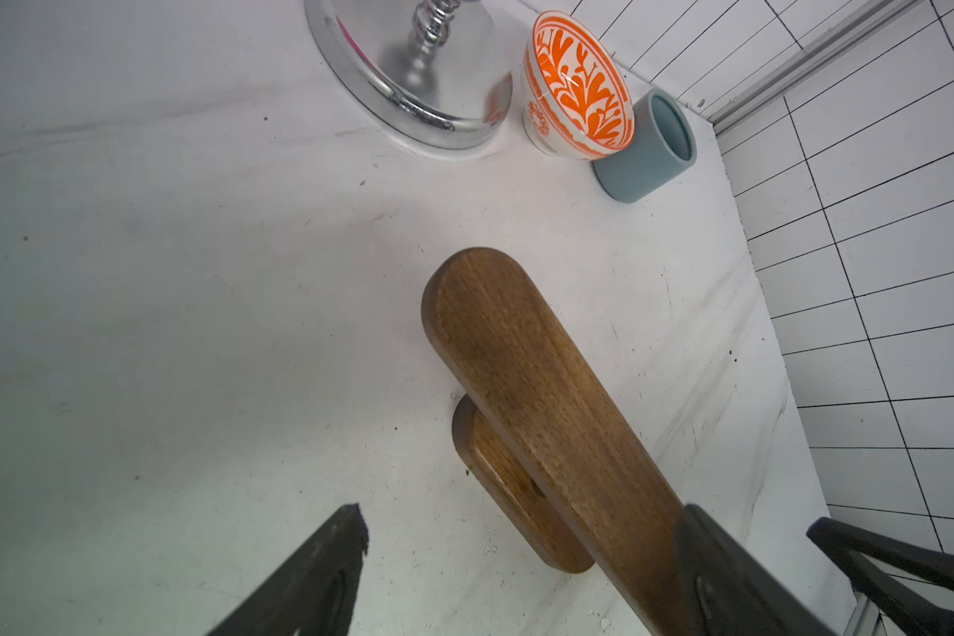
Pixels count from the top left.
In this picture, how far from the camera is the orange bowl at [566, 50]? The depth is 313 mm.
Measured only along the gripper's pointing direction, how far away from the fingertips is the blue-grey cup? Estimated 285 mm.
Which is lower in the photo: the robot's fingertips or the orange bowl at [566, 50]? The robot's fingertips are lower in the photo.
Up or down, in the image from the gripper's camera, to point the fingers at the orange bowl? Needs to go up.
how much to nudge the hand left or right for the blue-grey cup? 132 mm to the right to line up with the blue-grey cup.
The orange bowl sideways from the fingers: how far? Looks like 48 mm to the right.
